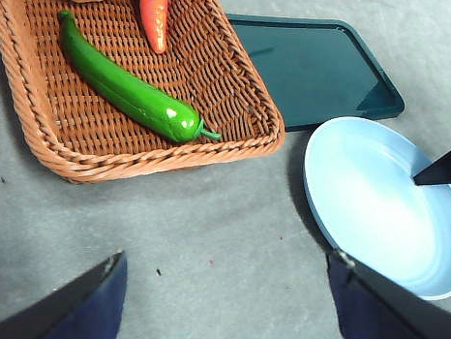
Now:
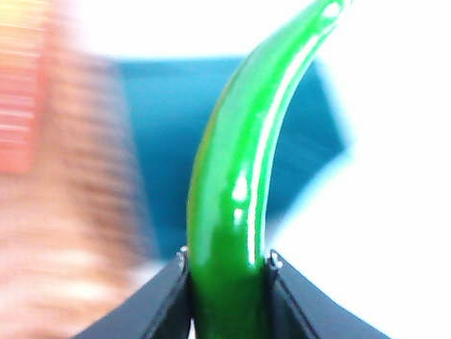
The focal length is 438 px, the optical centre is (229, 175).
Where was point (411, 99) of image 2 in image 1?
[434, 67]
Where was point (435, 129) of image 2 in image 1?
out of view
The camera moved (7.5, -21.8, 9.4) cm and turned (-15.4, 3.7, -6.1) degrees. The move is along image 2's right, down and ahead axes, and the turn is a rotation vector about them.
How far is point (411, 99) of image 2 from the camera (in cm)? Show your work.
In image 1: (434, 67)
Lens distortion: small
Without the rotation = (434, 67) rotated by (15.4, -3.7, 6.1) degrees = (437, -41)
Shift in y = -41 - 99 = -140 px
Pixels from centre = -41 - 175 = -216 px
Depth = (focal length · move down - pixels from centre · move ahead) / shift = (438 · (-21.8) - (-216) · 9.4) / (-140) = (-9548.4 - (-2030.4)) / (-140) = -7518 / (-140) = 53.7 cm
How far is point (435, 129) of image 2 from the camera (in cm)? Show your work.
In image 1: out of view, so can't triangulate
Depth ≈ 55.4 cm
